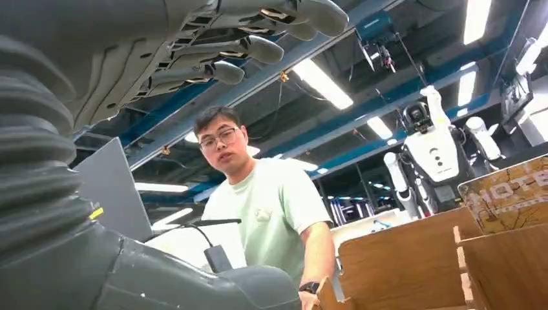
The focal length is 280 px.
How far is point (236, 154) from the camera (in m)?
1.003
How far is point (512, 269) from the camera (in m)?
0.155
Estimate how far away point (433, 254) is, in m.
0.202
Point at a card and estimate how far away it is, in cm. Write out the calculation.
Position in the image: (510, 194)
Opposite edges: (502, 169), (522, 225)
Size in pixels = sqrt((522 - 502)^2 + (225 - 169)^2) = 59 px
True size ≈ 3.4 cm
Depth = focal length * true size / size in pixels = 280 * 3.4 / 59 = 16.1 cm
